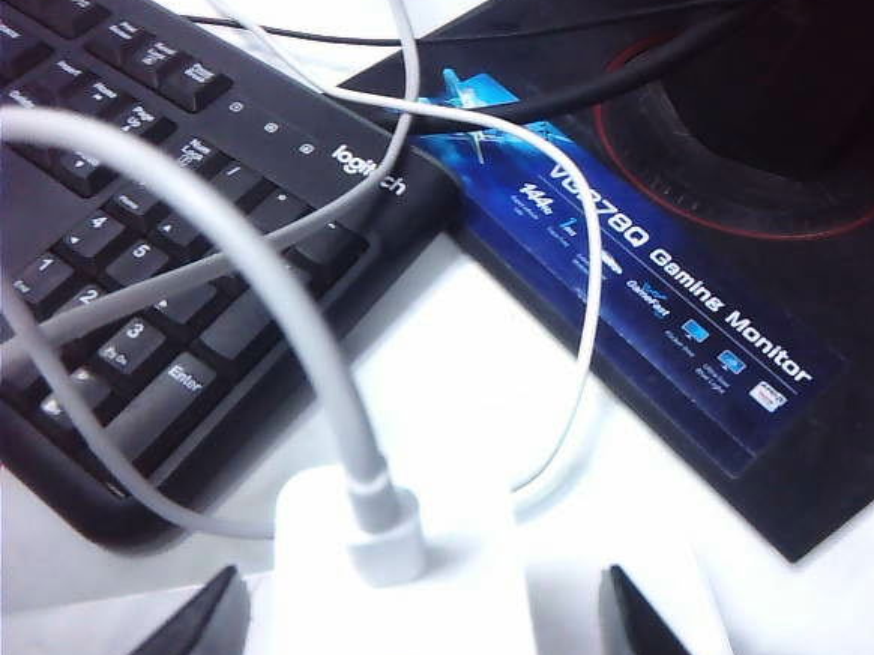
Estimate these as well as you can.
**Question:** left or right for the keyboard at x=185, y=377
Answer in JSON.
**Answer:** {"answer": "left"}

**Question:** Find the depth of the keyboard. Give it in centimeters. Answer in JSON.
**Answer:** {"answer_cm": 18.0}

